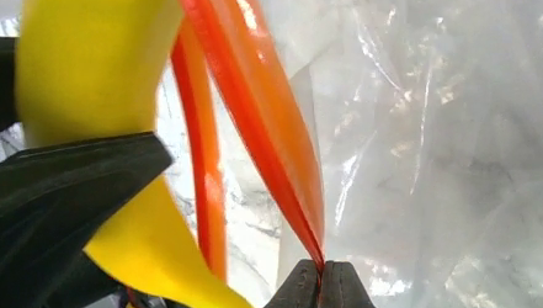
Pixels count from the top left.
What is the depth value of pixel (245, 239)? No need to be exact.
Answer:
Approximately 0.32 m.
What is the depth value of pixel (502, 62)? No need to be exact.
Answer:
Approximately 0.15 m.
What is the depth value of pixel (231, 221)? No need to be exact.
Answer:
Approximately 0.32 m.
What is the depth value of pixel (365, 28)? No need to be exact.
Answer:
Approximately 0.19 m.
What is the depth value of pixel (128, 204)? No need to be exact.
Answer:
Approximately 0.17 m.
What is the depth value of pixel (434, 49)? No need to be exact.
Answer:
Approximately 0.17 m.
